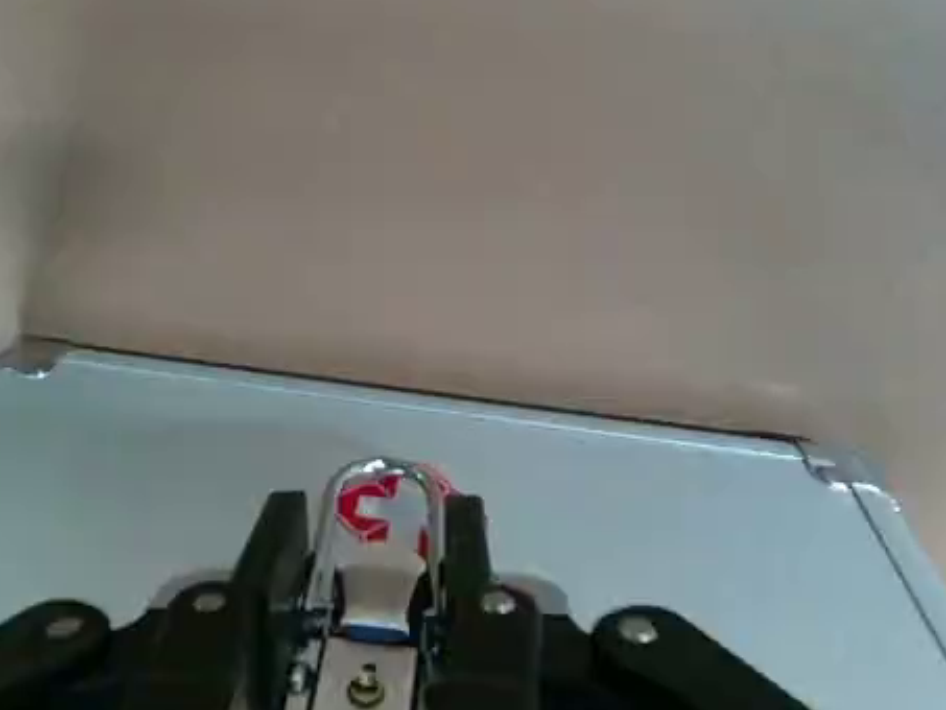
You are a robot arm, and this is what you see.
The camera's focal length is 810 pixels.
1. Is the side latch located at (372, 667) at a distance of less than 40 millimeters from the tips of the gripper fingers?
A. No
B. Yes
B. Yes
